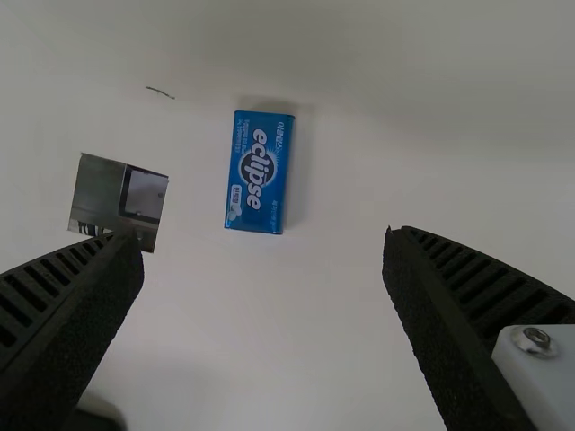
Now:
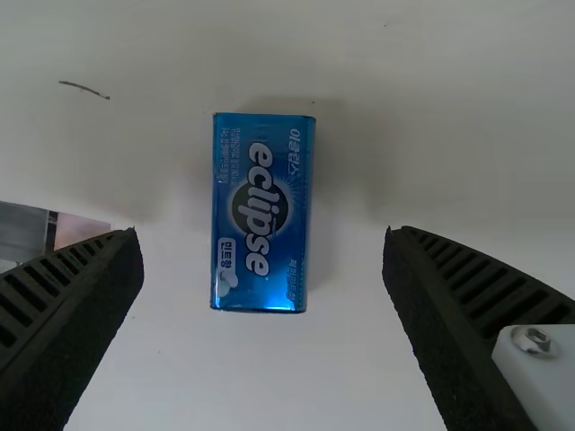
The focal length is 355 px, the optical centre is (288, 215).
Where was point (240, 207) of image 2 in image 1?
[245, 167]
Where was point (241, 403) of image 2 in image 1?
[240, 295]
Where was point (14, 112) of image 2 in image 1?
[118, 104]
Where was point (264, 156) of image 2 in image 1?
[262, 137]
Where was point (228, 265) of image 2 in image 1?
[236, 201]
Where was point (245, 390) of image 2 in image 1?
[243, 286]
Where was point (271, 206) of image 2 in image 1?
[264, 167]
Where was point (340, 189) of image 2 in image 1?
[310, 159]
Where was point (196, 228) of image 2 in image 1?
[219, 180]
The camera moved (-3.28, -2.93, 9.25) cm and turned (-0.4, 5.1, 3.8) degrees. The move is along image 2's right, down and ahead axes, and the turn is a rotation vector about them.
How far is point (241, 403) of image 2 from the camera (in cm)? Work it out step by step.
In image 1: (240, 295)
Lens distortion: small
Without the rotation = (240, 295) rotated by (0.4, -5.1, -3.8) degrees = (213, 298)
Parallax in y = 298 - 403 = -105 px
Pixels from centre = 298 - 215 = 83 px
Depth = (focal length × move down - pixels from centre × move ahead) / parallax = (355 × (-2.93) - 83 × 9.25) / (-105) = (-1040.15 - 767.75) / (-105) = -1807.9 / (-105) = 17.2 cm
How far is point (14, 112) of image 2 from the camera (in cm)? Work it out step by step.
In image 1: (118, 104)
Lens distortion: small
Without the rotation = (118, 104) rotated by (0.4, -5.1, -3.8) degrees = (69, 109)
Parallax in x = 69 - 14 = 55 px
Pixels from centre = 69 - 288 = -219 px
Depth = (focal length × move right - pixels from centre × move ahead) / parallax = (355 × (-3.28) - (-219) × 9.25) / 55 = (-1164.4 - (-2025.75)) / 55 = 861.35 / 55 = 15.7 cm
